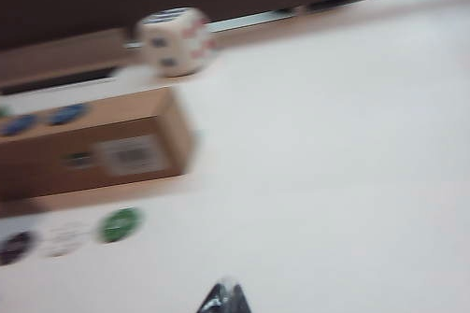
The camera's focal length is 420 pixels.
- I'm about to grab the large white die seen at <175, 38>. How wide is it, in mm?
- 109 millimetres.
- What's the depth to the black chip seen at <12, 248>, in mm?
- 379 millimetres.
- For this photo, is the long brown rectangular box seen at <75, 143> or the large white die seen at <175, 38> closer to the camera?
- The long brown rectangular box.
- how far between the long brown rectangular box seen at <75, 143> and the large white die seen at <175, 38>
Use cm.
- 24.7 centimetres.
